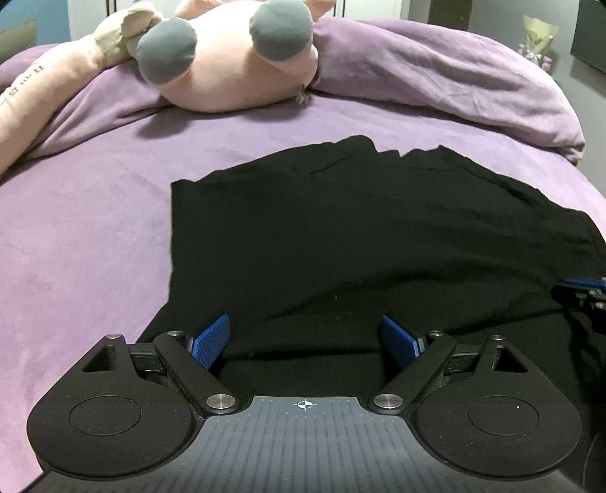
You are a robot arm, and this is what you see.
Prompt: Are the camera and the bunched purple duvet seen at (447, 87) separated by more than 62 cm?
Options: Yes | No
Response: No

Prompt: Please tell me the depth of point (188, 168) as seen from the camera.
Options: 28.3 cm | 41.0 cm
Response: 28.3 cm

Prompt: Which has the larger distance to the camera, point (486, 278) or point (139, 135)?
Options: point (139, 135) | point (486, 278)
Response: point (139, 135)

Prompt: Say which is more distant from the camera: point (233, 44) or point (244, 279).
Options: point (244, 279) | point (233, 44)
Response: point (233, 44)

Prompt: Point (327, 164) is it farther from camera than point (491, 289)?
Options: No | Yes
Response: Yes

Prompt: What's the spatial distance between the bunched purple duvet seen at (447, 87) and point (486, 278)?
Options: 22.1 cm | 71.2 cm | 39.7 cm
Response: 39.7 cm

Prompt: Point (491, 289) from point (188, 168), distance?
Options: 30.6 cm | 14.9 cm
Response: 30.6 cm

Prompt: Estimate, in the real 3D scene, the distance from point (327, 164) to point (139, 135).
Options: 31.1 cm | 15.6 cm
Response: 31.1 cm

